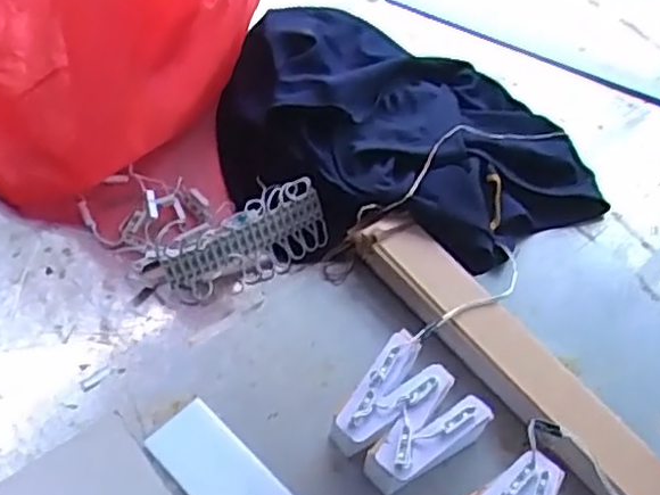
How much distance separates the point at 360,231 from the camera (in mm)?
603

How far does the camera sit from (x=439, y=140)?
646 mm

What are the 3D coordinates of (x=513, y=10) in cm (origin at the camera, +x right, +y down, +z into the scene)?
(21.1, -27.2, 86.6)

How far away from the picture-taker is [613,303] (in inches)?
24.51

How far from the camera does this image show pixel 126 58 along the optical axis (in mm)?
559

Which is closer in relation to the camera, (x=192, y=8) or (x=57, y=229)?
(x=192, y=8)

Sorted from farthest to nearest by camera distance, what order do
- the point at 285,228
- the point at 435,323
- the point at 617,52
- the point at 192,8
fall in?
1. the point at 617,52
2. the point at 285,228
3. the point at 435,323
4. the point at 192,8

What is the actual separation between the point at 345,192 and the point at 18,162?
0.27 m

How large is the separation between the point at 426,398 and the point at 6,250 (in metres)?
0.35

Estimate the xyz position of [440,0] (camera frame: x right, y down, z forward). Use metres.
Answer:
(0.131, -0.293, 0.891)

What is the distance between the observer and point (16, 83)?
0.62m

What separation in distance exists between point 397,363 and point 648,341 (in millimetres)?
220

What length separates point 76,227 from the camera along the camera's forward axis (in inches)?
24.77

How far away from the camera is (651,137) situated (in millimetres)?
743

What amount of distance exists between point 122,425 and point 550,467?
0.29m

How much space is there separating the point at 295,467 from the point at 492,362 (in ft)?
0.53

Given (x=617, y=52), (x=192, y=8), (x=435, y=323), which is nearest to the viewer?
(x=192, y=8)

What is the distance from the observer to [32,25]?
0.65 m

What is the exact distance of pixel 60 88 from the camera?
59.8 cm

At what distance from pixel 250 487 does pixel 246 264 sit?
0.18 meters

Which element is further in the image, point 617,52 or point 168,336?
point 617,52

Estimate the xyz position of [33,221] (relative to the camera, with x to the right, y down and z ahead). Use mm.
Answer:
(-249, -22, 625)

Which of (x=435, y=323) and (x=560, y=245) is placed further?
(x=560, y=245)
